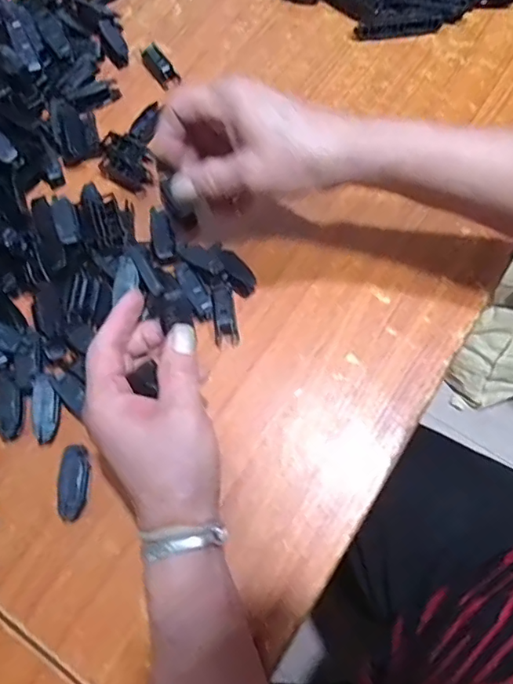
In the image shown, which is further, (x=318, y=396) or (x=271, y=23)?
(x=271, y=23)

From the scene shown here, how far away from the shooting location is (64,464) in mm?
366

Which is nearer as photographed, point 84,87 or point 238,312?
point 238,312

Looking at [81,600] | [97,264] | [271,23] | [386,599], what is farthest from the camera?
[271,23]

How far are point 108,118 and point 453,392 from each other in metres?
0.749

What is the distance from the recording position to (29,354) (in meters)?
0.402

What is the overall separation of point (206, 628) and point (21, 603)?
146mm

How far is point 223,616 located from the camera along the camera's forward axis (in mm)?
298

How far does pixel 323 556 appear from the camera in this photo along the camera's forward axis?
1.165 feet

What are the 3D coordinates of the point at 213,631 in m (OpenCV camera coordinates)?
(-0.023, 0.157, 0.290)

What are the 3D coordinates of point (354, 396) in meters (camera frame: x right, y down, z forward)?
(0.072, 0.040, 0.392)

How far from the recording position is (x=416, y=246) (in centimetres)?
43.2

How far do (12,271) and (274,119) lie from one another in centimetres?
24.4

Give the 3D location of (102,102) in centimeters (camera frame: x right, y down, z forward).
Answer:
(-14.2, -22.1, 49.2)

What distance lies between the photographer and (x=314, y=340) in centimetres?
41.1

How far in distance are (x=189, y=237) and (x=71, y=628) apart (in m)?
0.300

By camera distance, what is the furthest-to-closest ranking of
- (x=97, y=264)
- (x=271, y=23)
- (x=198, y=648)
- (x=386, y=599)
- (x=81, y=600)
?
1. (x=271, y=23)
2. (x=386, y=599)
3. (x=97, y=264)
4. (x=81, y=600)
5. (x=198, y=648)

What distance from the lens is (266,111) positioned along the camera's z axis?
311 mm

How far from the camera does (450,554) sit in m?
0.442

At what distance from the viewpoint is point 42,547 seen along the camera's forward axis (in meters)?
0.366

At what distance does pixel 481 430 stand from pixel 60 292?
796mm

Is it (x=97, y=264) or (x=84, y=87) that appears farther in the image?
(x=84, y=87)

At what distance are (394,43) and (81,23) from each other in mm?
299
